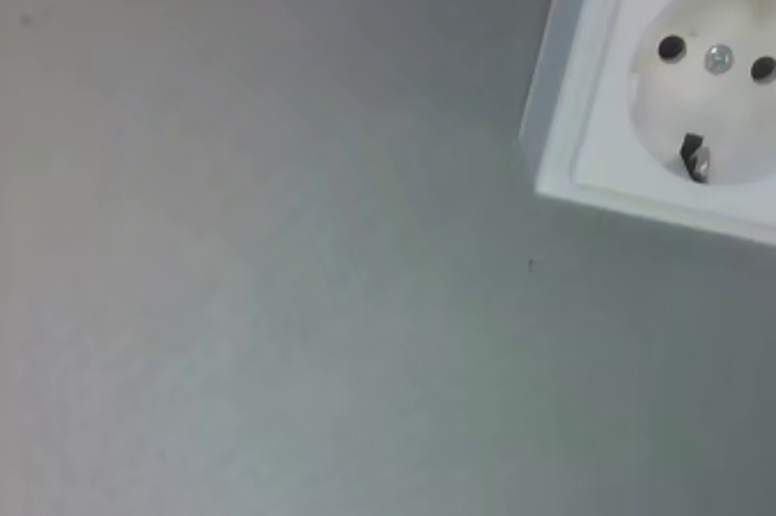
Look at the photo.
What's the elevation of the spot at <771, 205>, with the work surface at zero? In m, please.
The spot at <771, 205> is 0.051 m above the work surface.

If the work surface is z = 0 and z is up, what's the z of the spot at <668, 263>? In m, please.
The spot at <668, 263> is 0.000 m above the work surface.

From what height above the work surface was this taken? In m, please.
The lens's height over the work surface is 0.311 m.

